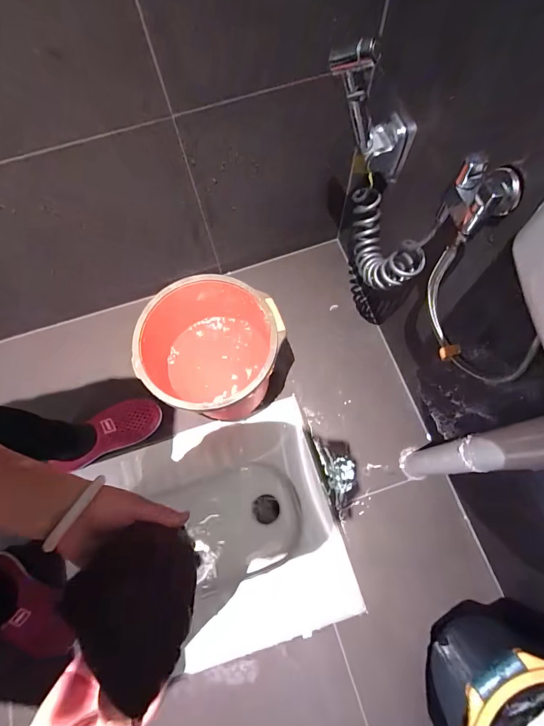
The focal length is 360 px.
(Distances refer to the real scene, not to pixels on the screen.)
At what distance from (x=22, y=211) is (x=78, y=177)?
0.349ft

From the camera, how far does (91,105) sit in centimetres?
47.2

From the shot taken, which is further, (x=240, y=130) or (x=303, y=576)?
(x=303, y=576)

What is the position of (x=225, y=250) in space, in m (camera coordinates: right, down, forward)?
(-0.106, -0.258, 0.820)

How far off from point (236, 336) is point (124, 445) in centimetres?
32.5

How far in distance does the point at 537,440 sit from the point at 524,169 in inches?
10.62

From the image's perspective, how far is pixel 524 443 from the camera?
37.6 cm

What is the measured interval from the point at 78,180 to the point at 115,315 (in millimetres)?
362

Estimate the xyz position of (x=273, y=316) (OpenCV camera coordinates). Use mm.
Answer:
(2, -76, 592)

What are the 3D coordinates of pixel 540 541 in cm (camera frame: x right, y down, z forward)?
(47.4, 31.5, 63.3)

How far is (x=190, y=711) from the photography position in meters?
0.808

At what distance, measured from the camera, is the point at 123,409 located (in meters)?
0.766

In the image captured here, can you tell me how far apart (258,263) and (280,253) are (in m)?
0.061

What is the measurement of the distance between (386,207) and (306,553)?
0.689m

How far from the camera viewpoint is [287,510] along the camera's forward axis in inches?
34.42

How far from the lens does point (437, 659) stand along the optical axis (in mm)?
587

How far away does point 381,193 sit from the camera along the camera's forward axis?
2.074ft

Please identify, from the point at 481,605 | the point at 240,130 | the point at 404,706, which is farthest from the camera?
the point at 404,706

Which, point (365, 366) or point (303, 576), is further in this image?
point (365, 366)

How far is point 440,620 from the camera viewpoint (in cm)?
64.5

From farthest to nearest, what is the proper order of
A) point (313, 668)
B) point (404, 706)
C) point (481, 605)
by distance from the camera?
point (313, 668)
point (404, 706)
point (481, 605)

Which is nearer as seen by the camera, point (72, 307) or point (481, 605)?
point (481, 605)

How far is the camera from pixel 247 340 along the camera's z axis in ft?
2.355
